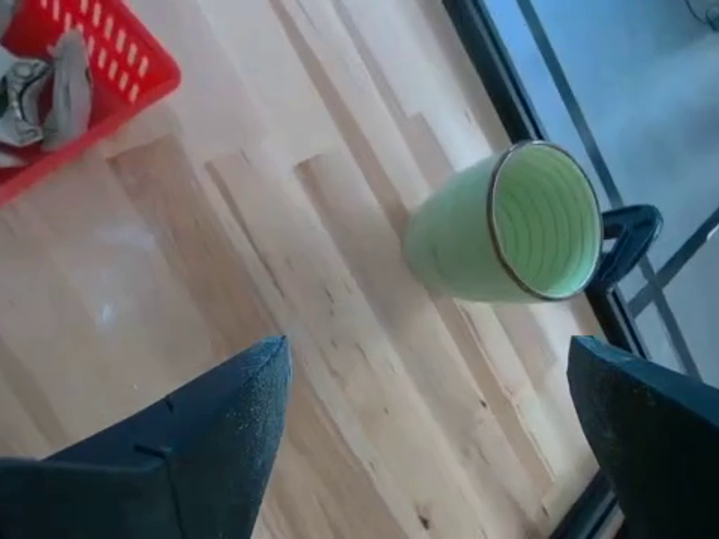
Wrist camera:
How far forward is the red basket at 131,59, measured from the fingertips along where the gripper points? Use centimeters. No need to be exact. 15
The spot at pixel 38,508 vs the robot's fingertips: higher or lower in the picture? lower
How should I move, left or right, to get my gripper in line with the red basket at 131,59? left
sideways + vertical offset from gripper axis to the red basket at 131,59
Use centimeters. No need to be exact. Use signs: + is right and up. [-13, 7]
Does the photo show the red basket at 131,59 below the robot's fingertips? no
